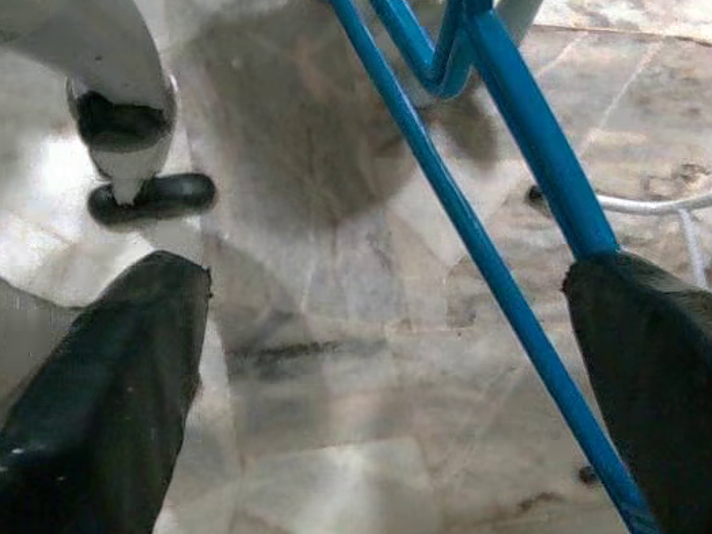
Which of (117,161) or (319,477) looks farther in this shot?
(319,477)

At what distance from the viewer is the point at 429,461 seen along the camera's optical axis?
84.1 centimetres

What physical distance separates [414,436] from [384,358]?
124 millimetres

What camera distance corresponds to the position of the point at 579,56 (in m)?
1.057

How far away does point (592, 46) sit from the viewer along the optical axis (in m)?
1.070

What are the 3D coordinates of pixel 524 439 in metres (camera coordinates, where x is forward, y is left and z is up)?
(0.876, -0.265, -0.270)

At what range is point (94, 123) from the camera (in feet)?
1.503

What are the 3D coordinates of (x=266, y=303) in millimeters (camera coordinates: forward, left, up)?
(834, 135, -54)

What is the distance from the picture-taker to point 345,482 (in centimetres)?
81.1

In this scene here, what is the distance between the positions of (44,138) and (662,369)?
0.933m

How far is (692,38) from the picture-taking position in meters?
1.126

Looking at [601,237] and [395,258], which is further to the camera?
[395,258]

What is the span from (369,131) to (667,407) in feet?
2.923

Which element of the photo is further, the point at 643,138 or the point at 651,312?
the point at 643,138

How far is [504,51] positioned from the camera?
138 mm

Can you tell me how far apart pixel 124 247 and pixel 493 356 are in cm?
59.0

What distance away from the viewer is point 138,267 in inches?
3.46
